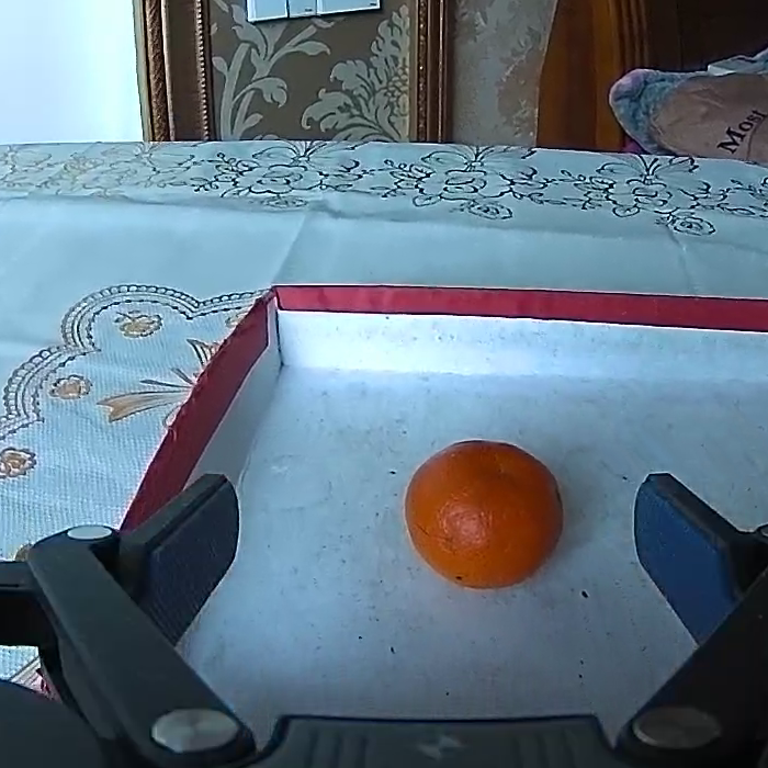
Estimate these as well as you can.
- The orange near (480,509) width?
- 4.3cm
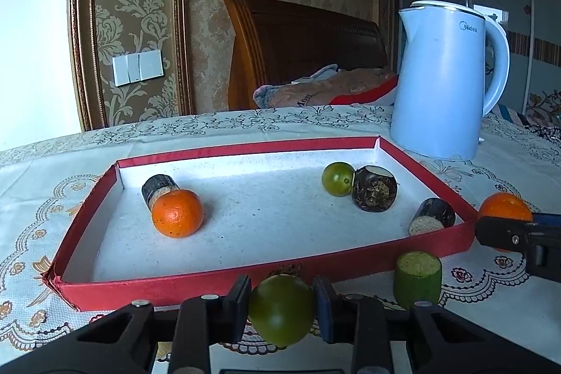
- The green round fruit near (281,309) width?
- 3.1cm
